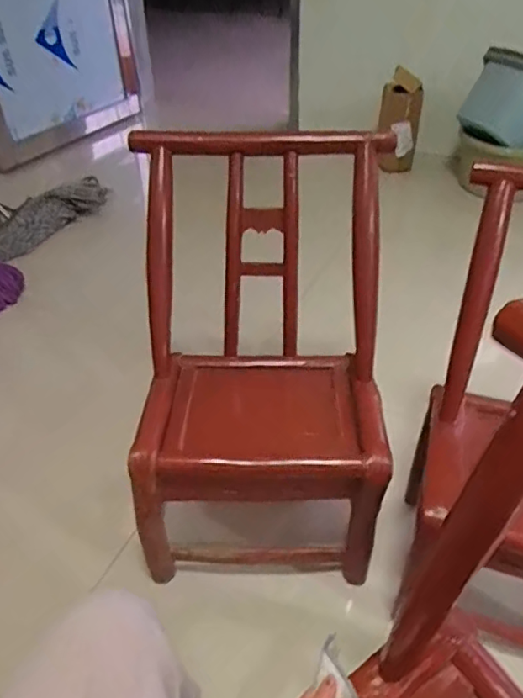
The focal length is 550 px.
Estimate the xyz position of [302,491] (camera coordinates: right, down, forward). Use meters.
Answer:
(0.060, 0.211, 0.813)

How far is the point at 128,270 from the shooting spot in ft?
5.964

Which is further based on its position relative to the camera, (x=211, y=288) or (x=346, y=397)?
(x=211, y=288)

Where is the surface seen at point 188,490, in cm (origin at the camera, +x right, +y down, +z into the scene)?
(-10.9, 21.2, 82.0)

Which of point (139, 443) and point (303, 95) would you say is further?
point (303, 95)

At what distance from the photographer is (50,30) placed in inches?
94.08

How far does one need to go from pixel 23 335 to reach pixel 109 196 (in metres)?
0.716

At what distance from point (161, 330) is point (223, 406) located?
179mm

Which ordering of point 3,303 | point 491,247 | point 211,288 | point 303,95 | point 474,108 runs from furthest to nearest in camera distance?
point 303,95, point 474,108, point 3,303, point 211,288, point 491,247

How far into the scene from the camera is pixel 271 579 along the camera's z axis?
93.4cm

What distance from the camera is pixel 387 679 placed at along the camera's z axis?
50.5 centimetres

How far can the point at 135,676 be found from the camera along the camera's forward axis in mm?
449

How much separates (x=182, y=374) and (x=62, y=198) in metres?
1.297

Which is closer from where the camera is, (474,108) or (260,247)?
(260,247)

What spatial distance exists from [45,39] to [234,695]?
8.519 feet

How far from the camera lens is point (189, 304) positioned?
144.1 centimetres

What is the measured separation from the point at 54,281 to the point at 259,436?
1030mm

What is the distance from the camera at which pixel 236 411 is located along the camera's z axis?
0.965 meters

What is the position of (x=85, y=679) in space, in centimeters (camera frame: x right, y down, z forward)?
(-13.5, 25.3, 41.9)

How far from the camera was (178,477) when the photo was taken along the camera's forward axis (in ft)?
2.577

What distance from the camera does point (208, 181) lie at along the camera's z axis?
1.306 metres

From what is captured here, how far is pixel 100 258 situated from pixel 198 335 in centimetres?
53.5

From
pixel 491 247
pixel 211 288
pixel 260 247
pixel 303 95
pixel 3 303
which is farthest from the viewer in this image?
pixel 303 95
